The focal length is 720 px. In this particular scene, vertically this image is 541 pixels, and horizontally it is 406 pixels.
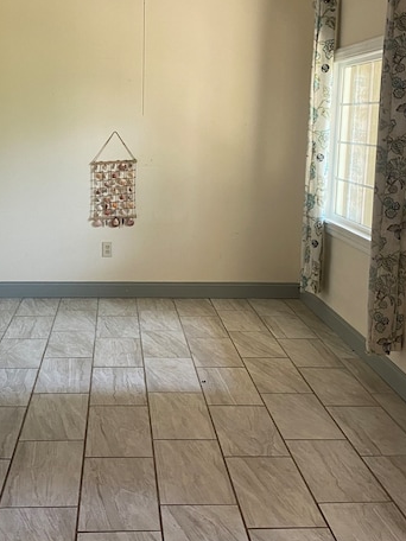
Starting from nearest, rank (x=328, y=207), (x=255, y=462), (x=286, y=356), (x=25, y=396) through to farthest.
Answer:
1. (x=255, y=462)
2. (x=25, y=396)
3. (x=286, y=356)
4. (x=328, y=207)

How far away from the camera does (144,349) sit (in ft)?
15.3

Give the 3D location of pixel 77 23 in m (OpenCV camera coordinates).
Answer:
(-0.98, -1.94, 5.53)

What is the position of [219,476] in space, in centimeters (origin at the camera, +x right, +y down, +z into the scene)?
(6, 86, 304)

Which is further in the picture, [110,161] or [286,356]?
[110,161]

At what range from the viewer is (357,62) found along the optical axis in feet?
15.9

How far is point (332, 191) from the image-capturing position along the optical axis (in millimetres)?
5409

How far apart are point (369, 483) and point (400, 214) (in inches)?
56.6

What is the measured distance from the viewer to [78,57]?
5584mm

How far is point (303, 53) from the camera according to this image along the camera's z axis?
5777mm

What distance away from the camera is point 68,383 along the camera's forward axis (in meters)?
4.00

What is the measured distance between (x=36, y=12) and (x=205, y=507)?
418cm

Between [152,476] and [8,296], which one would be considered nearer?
[152,476]

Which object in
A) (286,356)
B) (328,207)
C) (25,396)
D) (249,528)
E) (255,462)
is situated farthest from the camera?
(328,207)

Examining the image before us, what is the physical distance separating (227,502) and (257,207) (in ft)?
11.3

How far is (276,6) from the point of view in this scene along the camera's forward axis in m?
5.68

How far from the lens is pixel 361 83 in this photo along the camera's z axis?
4.95 m

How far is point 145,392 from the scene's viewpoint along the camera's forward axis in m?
3.93

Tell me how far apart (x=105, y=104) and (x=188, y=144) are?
2.42 ft

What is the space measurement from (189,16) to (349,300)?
2568 millimetres

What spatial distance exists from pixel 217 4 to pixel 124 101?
106 cm

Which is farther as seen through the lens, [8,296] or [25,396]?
[8,296]

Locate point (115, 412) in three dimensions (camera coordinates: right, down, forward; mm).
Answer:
(-445, 719, 3645)
